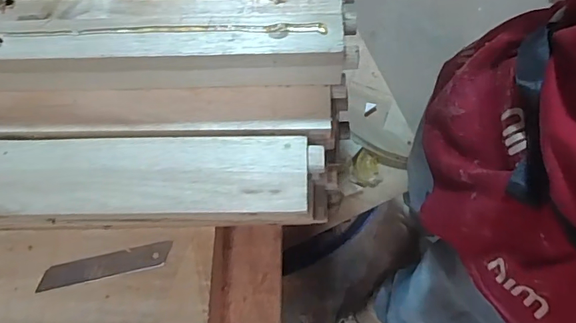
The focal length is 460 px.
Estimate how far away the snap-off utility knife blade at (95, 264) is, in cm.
35.8
